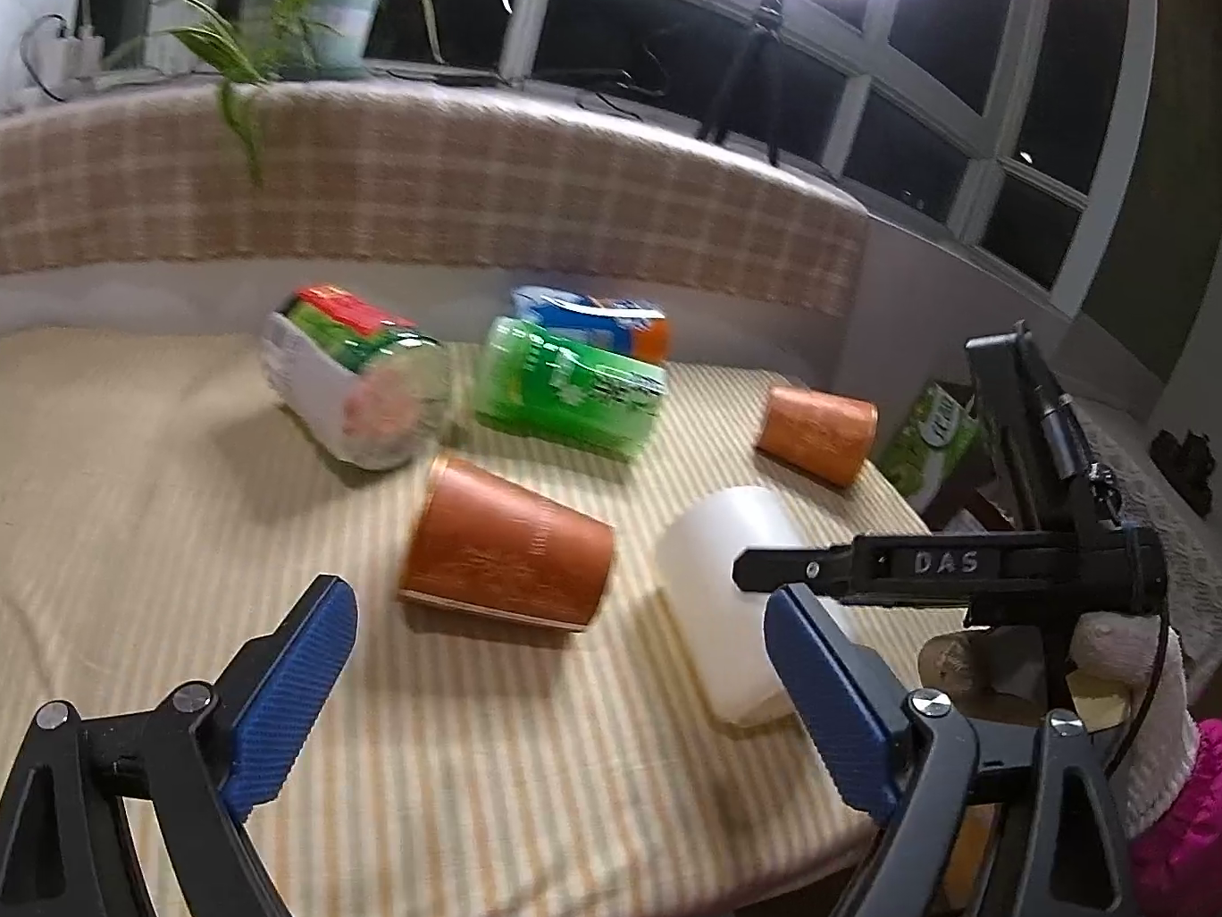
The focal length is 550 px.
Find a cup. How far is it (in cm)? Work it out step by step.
Position in the image: (490, 546)
Edges: (417, 524), (608, 579)
Size in pixels = √((608 - 417)² + (579 - 524)²) = 199 px
True size ≈ 8.3 cm
Distance = focal length · true size / size in pixels = 550 · 8.3 / 199 = 22.9 cm
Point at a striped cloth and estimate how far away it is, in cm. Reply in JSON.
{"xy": [88, 513], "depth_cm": 22.3}
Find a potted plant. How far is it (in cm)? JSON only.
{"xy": [297, 29], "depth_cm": 25.8}
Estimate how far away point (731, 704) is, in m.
0.21
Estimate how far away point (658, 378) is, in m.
0.36
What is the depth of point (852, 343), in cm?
60.9
